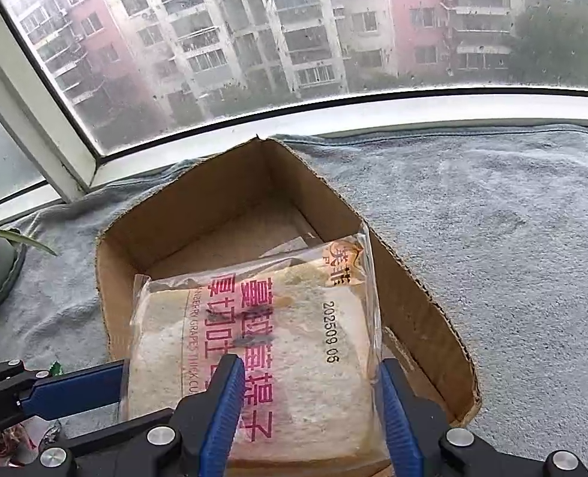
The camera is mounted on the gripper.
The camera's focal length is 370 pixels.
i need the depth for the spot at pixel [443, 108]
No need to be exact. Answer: 34 centimeters.
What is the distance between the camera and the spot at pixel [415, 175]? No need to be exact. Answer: 31 centimeters.
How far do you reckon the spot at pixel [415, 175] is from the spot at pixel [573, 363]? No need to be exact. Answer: 21 centimeters.
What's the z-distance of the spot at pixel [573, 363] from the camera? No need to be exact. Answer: 18 centimeters.
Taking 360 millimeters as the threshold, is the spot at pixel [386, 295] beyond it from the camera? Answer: No.
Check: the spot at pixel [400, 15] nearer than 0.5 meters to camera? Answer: Yes.
